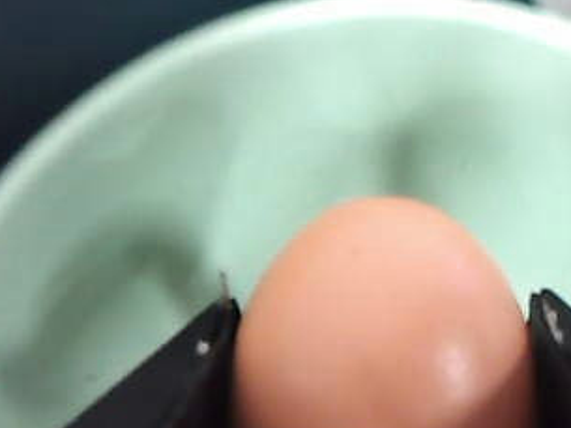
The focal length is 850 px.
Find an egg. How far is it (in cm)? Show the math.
Location: (386, 417)
Opposite edges: (233, 383), (532, 383)
Size in the image = 532 − 233 = 299 px
True size ≈ 3.9 cm
Distance = focal length × true size / size in the image = 850 × 3.9 / 299 = 11.1 cm
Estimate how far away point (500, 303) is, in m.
0.115
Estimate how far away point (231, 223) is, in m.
0.154
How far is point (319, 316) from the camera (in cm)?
10.6
